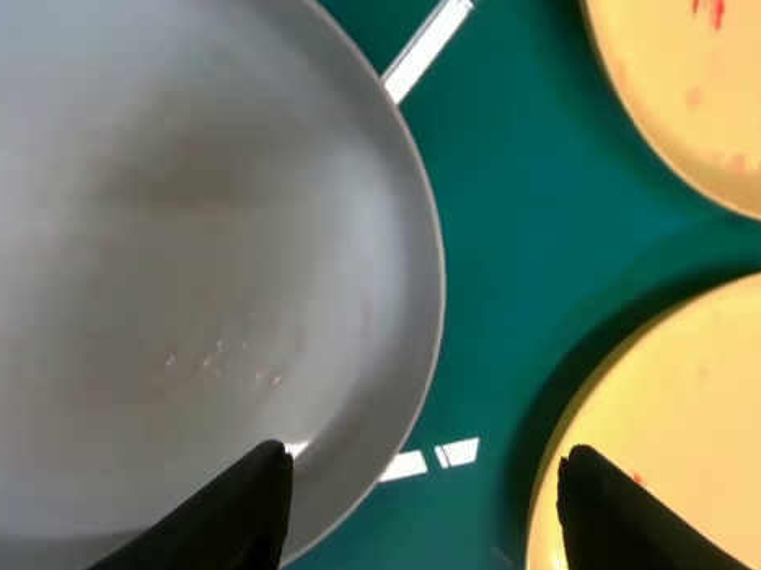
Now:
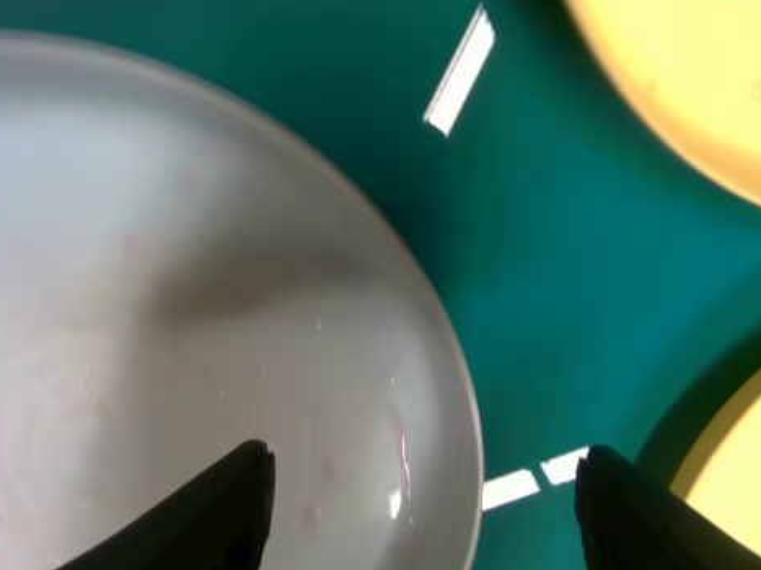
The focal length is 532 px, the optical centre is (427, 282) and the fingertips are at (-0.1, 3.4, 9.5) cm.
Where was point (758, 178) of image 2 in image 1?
[682, 161]
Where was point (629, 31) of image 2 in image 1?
[615, 20]
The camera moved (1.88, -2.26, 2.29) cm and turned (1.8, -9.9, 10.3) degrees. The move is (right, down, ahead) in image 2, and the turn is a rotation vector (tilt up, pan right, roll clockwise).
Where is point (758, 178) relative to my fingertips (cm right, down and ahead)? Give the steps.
In image 1: (682, 161)
Lens distortion: small
Without the rotation = (682, 161) rotated by (-1.8, 9.9, -10.3) degrees = (775, 111)
Shift in y = 111 - 178 = -67 px
Pixels from centre = 111 - 282 = -171 px
Depth = (focal length * move down - pixels from centre * move ahead) / shift = (532 * (-2.26) - (-171) * 2.29) / (-67) = (-1202.32 - (-391.59)) / (-67) = -810.73 / (-67) = 12.1 cm
Right of the camera = (x - centre x) * depth / focal length = (758 - 427) * 12.1 / 532 = 7.5 cm
Down from the camera = (y - centre y) * depth / focal length = (178 - 282) * 12.1 / 532 = -2.4 cm
From the fingertips = (right, down, depth) - fingertips = (7.5, -2.4, 12.1) - (-0.1, 3.4, 9.5) = (7.6, -5.8, 2.6) cm
If I closed now, would that point be between the fingertips? no
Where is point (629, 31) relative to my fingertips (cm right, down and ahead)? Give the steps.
In image 1: (615, 20)
Lens distortion: small
Without the rotation = (615, 20) rotated by (-1.8, 9.9, -10.3) degrees = (668, -17)
Shift in y = -17 - 31 = -48 px
Pixels from centre = -17 - 282 = -299 px
Depth = (focal length * move down - pixels from centre * move ahead) / shift = (532 * (-2.26) - (-299) * 2.29) / (-48) = (-1202.32 - (-684.71)) / (-48) = -517.61 / (-48) = 10.8 cm
Right of the camera = (x - centre x) * depth / focal length = (629 - 427) * 10.8 / 532 = 4.1 cm
Down from the camera = (y - centre y) * depth / focal length = (31 - 282) * 10.8 / 532 = -5.1 cm
From the fingertips = (right, down, depth) - fingertips = (4.1, -5.1, 10.8) - (-0.1, 3.4, 9.5) = (4.2, -8.5, 1.3) cm
If I closed now, would that point be between the fingertips? no
